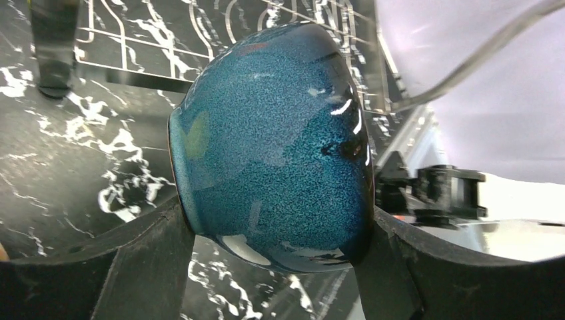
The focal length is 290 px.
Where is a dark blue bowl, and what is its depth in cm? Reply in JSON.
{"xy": [273, 153], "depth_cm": 9.4}
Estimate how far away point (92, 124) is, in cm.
24.4
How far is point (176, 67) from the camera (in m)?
0.296
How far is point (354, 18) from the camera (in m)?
0.473
